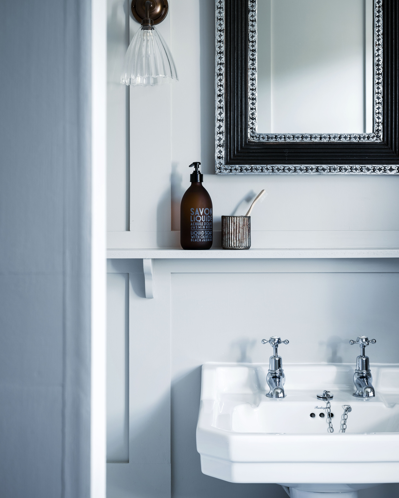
Along the camera's viewing axis, the fluted glass lamp shade is 4 feet out.
The distance between the lens and the ribbed metallic cup is 4 feet.
From the lens, the spot at pixel (146, 108) is about 5 feet away.
